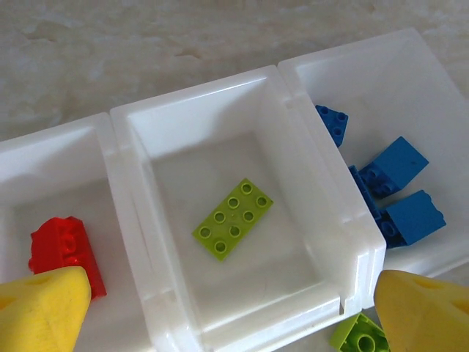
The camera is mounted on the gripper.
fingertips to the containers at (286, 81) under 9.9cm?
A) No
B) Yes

A

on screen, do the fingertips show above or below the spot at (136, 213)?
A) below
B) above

A

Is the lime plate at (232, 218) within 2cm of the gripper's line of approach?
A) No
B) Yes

A

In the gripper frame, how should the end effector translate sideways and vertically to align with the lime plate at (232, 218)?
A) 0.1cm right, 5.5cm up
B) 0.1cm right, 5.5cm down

B

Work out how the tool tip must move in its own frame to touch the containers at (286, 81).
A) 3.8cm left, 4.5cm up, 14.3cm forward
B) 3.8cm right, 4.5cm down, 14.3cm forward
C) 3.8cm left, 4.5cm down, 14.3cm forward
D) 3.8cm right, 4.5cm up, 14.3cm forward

D

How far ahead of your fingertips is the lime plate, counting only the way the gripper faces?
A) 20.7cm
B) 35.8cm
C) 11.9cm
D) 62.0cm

C

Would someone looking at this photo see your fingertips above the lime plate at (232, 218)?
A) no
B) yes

A

